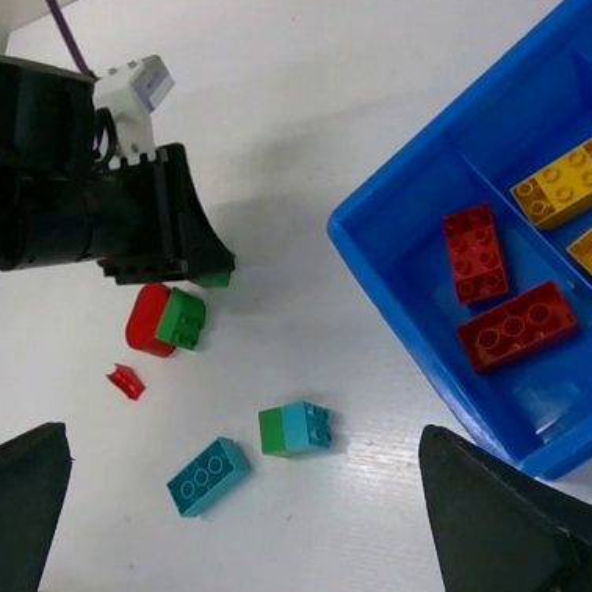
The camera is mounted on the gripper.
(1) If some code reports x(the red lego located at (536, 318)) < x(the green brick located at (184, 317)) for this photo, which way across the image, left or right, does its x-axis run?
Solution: Left.
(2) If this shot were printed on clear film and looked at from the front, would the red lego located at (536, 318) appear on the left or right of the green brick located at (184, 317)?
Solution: Right.
